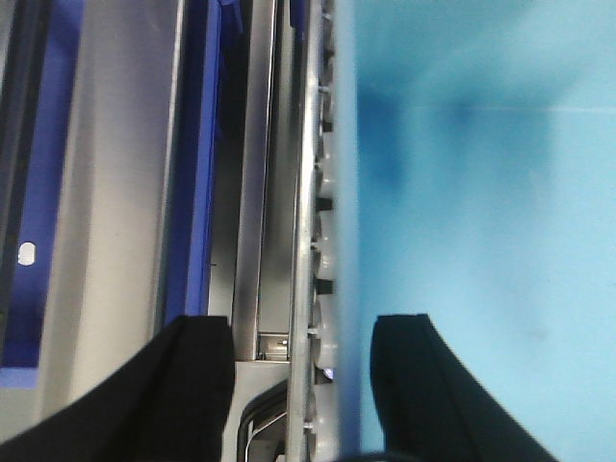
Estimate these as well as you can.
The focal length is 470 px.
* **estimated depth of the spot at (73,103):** 7.3 inches
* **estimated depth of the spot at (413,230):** 8.0 inches
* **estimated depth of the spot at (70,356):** 6.5 inches
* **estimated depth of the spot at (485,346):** 7.8 inches
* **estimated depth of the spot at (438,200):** 8.0 inches
